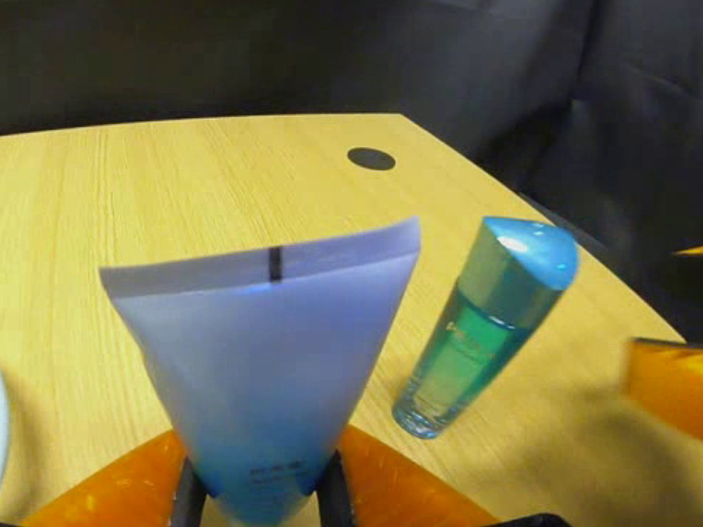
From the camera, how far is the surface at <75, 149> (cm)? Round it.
38 centimeters.
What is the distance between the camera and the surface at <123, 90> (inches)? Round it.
17 inches.
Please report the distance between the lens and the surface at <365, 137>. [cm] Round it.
53 centimeters.
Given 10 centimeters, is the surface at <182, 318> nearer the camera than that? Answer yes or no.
Yes.
